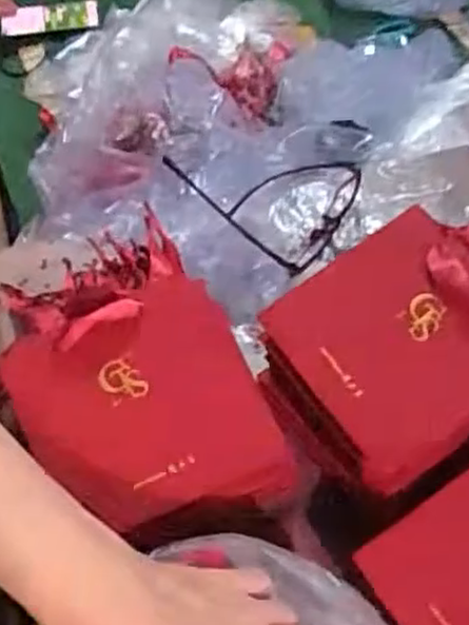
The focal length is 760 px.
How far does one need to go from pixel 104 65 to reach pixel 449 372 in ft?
2.114

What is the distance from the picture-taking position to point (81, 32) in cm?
123.2

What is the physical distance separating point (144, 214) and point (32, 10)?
2.541ft

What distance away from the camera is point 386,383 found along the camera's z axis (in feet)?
1.580

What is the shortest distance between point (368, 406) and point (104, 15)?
96.1cm

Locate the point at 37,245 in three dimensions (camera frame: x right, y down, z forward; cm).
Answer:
(-17.7, -6.0, 67.6)

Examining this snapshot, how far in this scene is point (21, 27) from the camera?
1229 mm

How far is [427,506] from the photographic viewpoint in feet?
1.515

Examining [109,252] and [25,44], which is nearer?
[109,252]

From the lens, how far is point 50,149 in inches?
35.73

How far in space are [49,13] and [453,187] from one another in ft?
2.777

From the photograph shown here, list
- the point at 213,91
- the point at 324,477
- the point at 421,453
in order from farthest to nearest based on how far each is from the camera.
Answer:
the point at 213,91 > the point at 324,477 > the point at 421,453

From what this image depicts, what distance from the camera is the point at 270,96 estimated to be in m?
1.059

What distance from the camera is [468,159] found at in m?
0.693

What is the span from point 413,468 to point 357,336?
0.296 feet

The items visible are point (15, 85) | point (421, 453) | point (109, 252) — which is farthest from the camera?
point (15, 85)

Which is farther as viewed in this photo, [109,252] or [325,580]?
[109,252]

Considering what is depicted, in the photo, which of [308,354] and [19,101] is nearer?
[308,354]

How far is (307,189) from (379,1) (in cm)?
72.0

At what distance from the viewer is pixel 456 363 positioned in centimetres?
47.3

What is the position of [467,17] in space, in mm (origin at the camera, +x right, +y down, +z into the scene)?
(359, -455, 1194)

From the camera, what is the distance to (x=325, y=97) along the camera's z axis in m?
1.033

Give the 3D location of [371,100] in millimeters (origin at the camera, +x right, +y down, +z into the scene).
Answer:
(184, -284, 1033)
